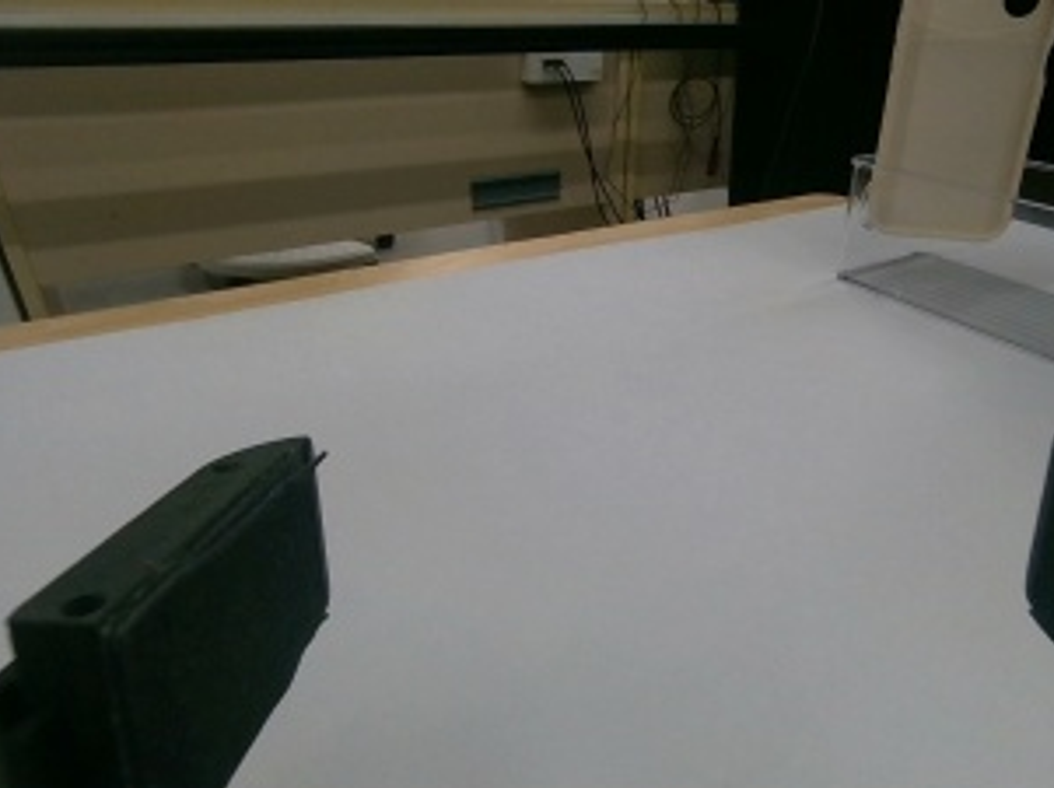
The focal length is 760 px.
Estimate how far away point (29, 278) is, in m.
1.220
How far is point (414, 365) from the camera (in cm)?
36.3
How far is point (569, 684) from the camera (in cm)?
20.1
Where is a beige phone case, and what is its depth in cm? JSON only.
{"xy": [971, 54], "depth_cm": 41.3}
